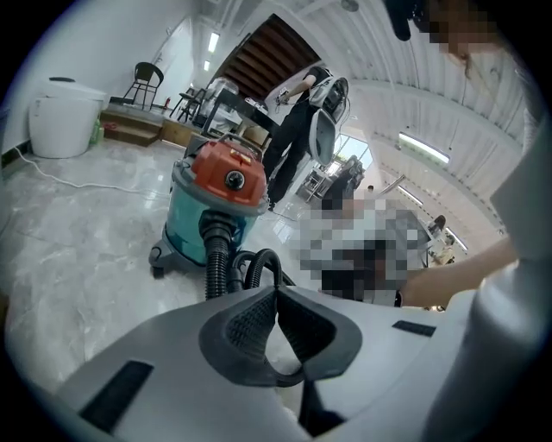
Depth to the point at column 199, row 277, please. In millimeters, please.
It's 436 mm away.
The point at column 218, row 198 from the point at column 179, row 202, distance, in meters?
They're about 0.122 m apart.
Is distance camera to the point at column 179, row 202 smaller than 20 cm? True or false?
False
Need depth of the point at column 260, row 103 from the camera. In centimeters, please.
I'd say 214.0 cm.
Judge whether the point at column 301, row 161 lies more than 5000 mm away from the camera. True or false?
False
